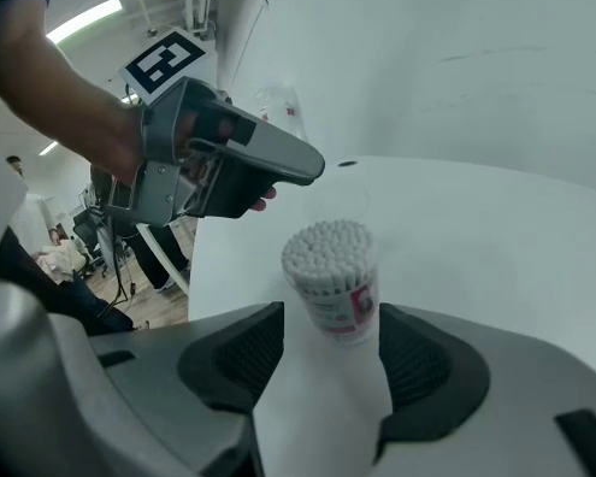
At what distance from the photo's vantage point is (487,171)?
249 mm

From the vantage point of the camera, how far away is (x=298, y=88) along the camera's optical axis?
110.4 centimetres

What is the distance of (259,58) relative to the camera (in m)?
1.36

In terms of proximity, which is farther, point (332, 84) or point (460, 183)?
point (332, 84)

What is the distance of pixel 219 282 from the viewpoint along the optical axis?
24.3 centimetres

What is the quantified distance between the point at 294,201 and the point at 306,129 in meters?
1.18

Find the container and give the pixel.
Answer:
[331,281]

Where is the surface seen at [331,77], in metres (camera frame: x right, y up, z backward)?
(0.161, 0.900, -0.779)

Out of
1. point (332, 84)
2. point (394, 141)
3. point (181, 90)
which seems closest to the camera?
point (181, 90)

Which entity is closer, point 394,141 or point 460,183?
point 460,183

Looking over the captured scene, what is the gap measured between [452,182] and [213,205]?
0.40 metres

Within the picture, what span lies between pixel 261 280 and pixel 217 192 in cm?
11.5

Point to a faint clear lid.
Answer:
(338,204)

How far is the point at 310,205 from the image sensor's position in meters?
0.37

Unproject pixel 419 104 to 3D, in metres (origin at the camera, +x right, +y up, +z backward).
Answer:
(0.448, 0.503, -0.478)

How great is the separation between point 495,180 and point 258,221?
0.49m

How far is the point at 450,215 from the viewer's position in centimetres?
19.8

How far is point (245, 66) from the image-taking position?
1779 millimetres

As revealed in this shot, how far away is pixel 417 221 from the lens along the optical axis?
0.22 metres
